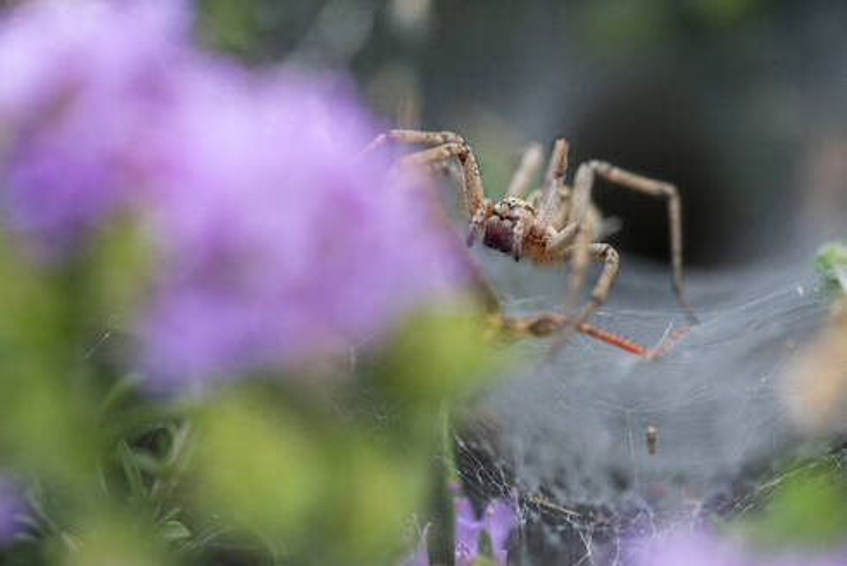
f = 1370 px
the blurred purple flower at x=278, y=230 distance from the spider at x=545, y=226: 3.0 inches
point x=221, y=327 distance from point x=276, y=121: 0.6 inches
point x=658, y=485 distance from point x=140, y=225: 3.0 inches
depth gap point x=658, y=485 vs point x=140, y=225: 2.3 inches
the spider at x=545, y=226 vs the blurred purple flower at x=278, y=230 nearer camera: The blurred purple flower
